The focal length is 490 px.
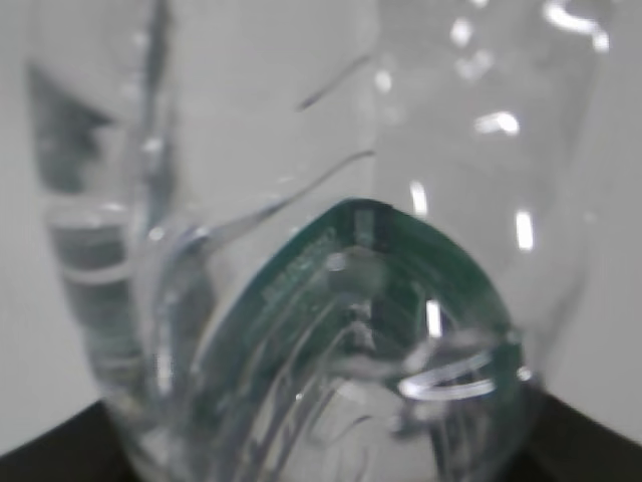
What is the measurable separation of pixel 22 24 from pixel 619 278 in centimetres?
40.7

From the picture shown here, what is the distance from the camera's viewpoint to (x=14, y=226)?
0.341 metres

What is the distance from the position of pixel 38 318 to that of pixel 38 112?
0.500 feet

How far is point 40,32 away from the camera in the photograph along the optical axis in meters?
0.326

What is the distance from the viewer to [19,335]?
35.9 cm

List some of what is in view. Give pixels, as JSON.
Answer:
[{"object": "bottle", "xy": [321, 252]}]

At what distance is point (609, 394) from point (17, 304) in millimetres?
395

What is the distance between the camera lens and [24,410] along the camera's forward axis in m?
0.372

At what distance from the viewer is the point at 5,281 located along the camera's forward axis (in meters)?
0.341

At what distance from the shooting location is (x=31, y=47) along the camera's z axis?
0.324 m

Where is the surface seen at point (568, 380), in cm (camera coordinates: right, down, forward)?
(15.0, 9.6, 30.4)

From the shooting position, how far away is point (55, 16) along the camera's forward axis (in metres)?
0.329

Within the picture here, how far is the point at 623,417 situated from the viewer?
11.44 inches

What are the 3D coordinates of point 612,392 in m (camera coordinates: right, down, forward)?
(0.172, 0.101, 0.296)
